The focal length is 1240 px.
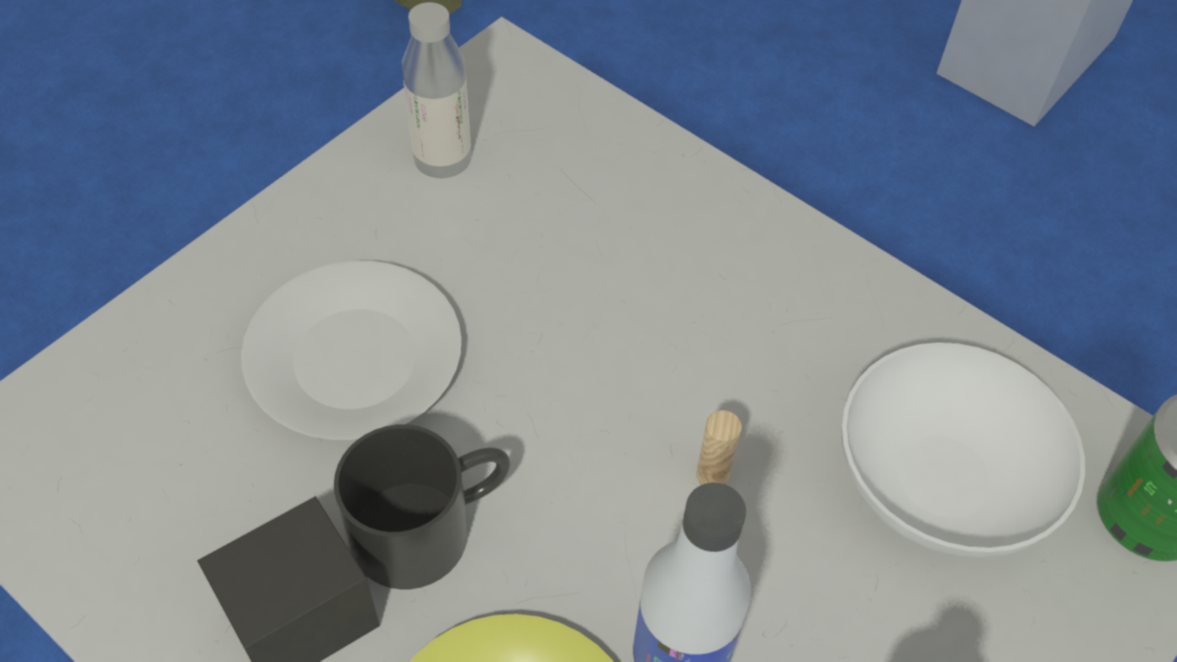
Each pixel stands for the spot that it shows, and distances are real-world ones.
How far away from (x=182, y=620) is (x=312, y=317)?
0.25 metres

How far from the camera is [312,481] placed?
0.87 metres

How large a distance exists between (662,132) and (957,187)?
1172 mm

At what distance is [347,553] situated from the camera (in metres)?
0.76

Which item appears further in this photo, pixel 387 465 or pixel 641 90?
pixel 641 90

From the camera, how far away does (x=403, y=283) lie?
0.96m

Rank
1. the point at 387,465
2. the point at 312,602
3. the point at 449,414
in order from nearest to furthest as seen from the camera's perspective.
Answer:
the point at 312,602 → the point at 387,465 → the point at 449,414

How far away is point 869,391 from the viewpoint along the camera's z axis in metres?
0.89

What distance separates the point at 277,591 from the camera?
2.439 feet

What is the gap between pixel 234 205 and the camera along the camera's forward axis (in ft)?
6.69

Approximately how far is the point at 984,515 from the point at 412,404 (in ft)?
1.35

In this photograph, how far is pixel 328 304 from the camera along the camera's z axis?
95.3cm

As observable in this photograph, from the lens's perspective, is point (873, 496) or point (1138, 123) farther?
point (1138, 123)

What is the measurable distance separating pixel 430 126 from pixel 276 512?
330 mm

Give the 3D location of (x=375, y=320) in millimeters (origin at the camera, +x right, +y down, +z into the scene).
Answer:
(-163, -8, 950)

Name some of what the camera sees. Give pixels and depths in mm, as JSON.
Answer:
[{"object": "plate", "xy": [350, 349], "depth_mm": 934}]

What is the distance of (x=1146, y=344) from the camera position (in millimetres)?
1927

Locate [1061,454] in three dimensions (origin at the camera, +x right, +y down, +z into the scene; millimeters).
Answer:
(329, 86, 863)
